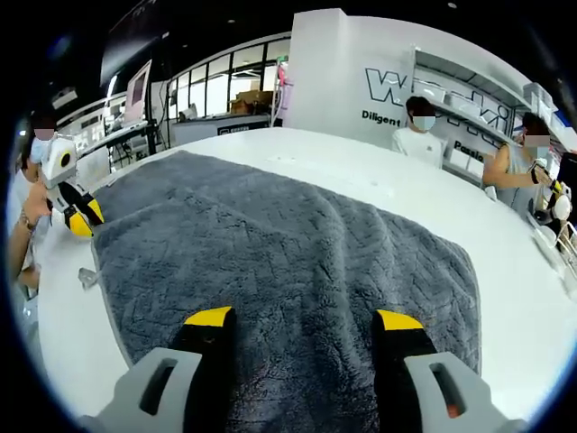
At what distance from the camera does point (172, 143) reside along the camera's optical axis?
3213mm

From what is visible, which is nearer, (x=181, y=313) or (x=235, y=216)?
(x=181, y=313)

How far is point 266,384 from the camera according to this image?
0.079 metres

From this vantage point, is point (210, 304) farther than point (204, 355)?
Yes

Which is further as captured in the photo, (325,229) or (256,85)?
(256,85)

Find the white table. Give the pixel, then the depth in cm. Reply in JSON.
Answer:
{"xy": [379, 185], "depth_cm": 36.1}

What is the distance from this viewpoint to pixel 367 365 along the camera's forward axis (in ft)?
0.290

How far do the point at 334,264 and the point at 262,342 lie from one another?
88mm

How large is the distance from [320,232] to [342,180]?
0.624 feet

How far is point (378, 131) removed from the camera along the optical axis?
2.118 metres

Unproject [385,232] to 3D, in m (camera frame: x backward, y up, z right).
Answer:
(-0.208, -0.008, 0.101)

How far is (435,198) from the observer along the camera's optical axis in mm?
356

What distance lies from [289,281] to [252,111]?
2.864m

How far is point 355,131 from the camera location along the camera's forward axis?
2.244m

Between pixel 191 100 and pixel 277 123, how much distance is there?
373.4 centimetres

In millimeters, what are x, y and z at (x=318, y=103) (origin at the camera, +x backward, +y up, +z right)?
(-2162, 1630, 257)

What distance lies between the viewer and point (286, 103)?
2.235 m

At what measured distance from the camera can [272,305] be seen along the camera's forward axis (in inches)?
4.98
